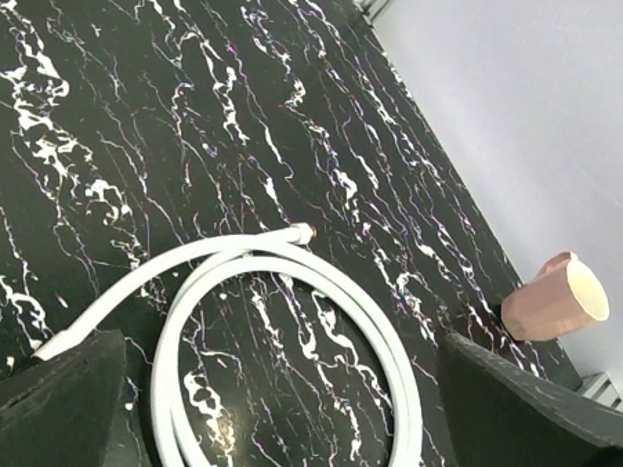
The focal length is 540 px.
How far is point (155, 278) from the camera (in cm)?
47.1
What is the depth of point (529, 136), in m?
0.825
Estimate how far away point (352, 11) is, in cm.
89.5
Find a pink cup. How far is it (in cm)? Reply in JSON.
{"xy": [553, 297], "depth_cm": 66.6}
